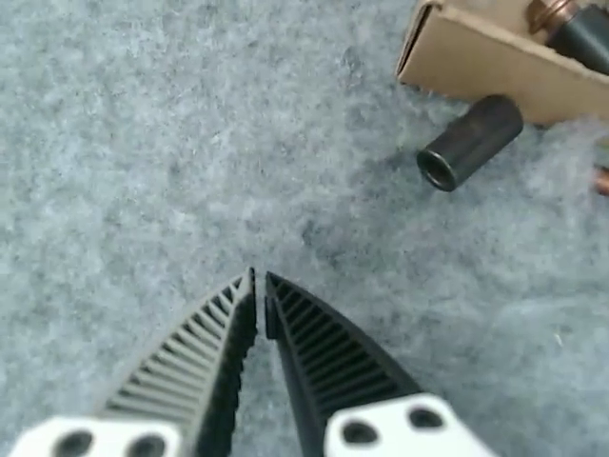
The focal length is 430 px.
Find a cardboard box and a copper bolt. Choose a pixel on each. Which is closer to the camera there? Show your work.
Cardboard box: pixel (470, 49), depth ≈ 12.7 cm
Copper bolt: pixel (548, 14), depth ≈ 14.8 cm
Compare the depths: 12.7 < 14.8
Closer: cardboard box
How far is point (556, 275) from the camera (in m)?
0.138
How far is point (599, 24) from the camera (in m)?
0.142
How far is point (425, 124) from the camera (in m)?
0.148
